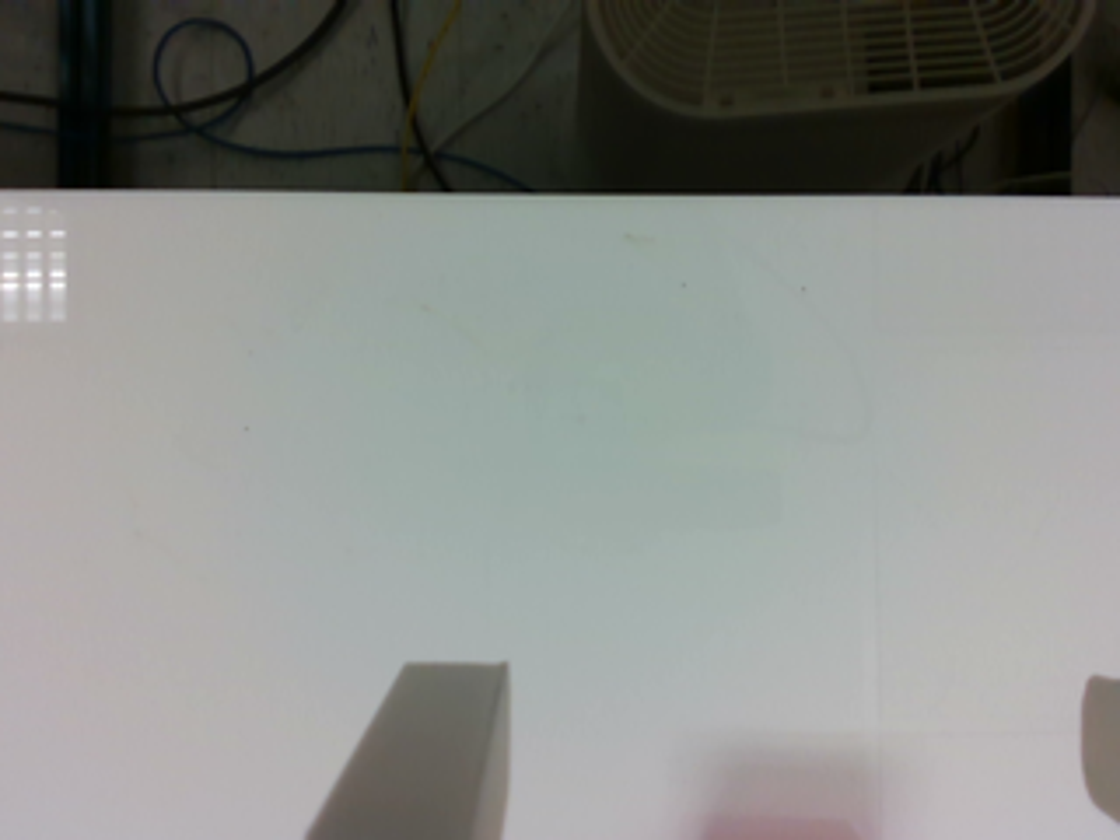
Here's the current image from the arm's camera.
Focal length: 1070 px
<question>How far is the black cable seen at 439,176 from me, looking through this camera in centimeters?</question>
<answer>~107.0 centimeters</answer>
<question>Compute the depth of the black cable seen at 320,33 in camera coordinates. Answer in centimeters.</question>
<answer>~106.6 centimeters</answer>
